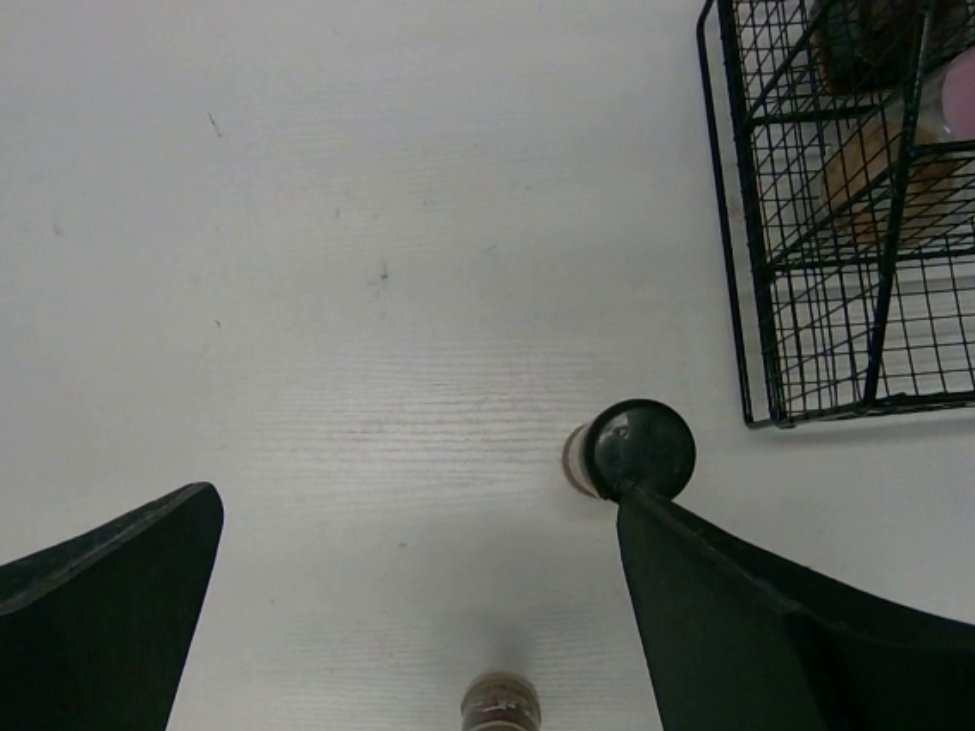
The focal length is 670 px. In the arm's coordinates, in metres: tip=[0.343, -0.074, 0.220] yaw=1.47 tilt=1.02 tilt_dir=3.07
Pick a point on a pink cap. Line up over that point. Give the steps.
Pink cap: pixel (972, 81)
Where the gripper would land: (451, 508)
Error right in the image ~ 0.183 m
Error up in the image ~ 0.143 m
Image right, in the arm's axes = (cos(yaw), sin(yaw)) = (cos(1.47), sin(1.47)) = (0.101, 0.995)
Image up, in the arm's axes = (-sin(yaw), cos(yaw)) = (-0.995, 0.101)
Move = error right * image right + error up * image up = 0.183 * (0.101, 0.995) + 0.143 * (-0.995, 0.101) = (-0.124, 0.197) m
Goal = tip + move = (0.343, -0.074) + (-0.124, 0.197) = (0.219, 0.123) m
Length of the move = sqrt((-0.124)**2 + 0.197**2) = 0.233 m
Lined up already (within 0.02 m)? 0.233 >= 0.02, so no
